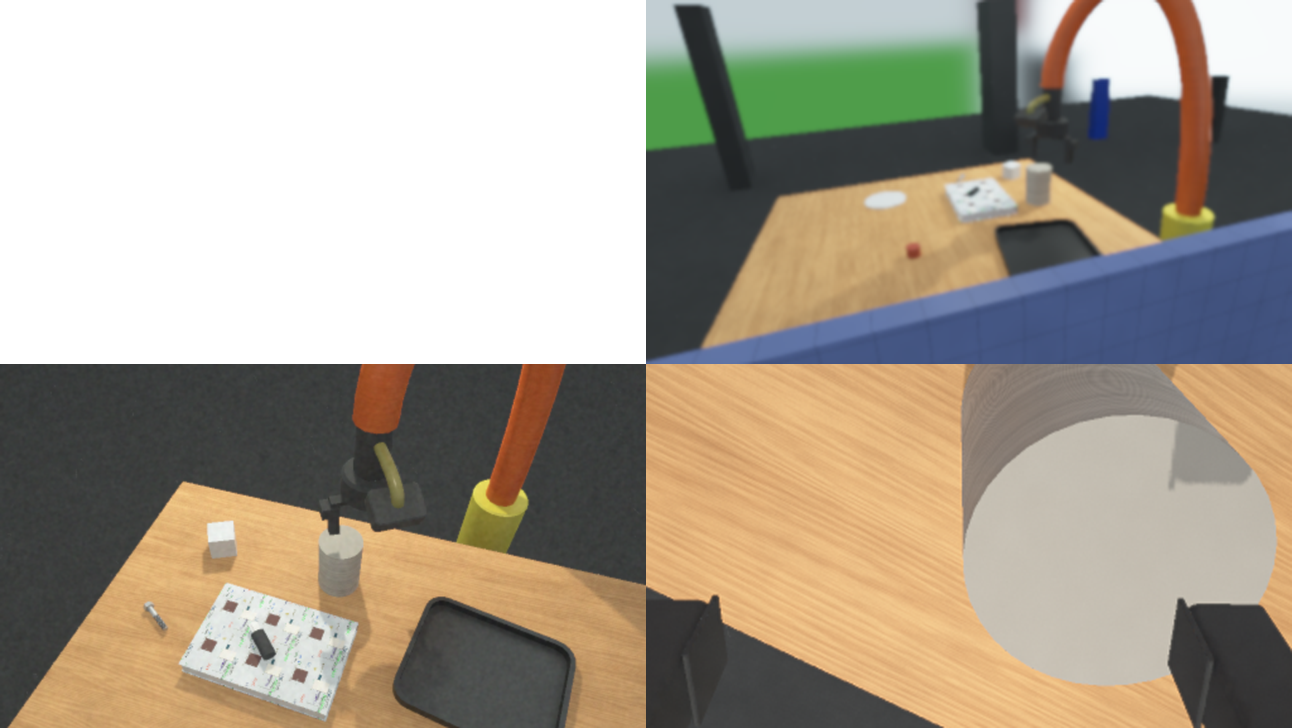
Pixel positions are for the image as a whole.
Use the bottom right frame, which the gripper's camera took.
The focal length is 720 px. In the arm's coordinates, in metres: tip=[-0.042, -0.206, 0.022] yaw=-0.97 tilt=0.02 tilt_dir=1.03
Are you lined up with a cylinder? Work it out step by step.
Cylinder: at (1098, 503)
Where the gripper would land: (952, 410)
Gap right in the image ≈ 0.029 m
Gap up in the image ≈ 0.012 m, after correcting for the viewing angle (in raw pixels, the point is below the landing spot)
Image right, in the arm's axes = (cos(yaw), sin(yaw)) = (cos(-0.97), sin(-0.97)) = (0.565, -0.825)
Image up, in the arm's axes = (-sin(yaw), cos(yaw)) = (0.825, 0.565)
Move = gap right * image right + gap up * image up = 0.029 * (0.565, -0.825) + 0.012 * (0.825, 0.565) = (0.026, -0.017) m
Goal = tip + move = (-0.042, -0.206) + (0.026, -0.017) = (-0.016, -0.223) m
Distance to move = sqrt(0.026^2 + (-0.017)^2) = 0.031 m
Lined up (within 0.02 m)? 0.031 >= 0.02, so no
